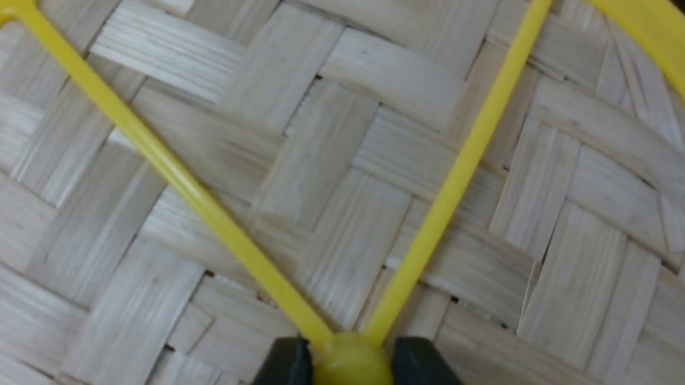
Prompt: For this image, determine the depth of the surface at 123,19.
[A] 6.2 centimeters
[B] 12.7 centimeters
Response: B

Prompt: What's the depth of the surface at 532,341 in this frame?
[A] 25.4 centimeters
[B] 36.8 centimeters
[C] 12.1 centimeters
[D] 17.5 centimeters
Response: C

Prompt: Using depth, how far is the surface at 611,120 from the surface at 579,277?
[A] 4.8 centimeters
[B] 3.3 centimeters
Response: B

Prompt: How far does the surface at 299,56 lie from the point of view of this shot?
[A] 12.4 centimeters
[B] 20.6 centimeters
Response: A

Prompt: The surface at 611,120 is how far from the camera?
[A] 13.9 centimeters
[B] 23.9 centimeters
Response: A

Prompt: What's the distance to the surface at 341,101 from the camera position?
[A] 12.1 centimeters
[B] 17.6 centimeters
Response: A

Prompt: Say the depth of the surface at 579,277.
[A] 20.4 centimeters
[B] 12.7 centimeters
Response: B

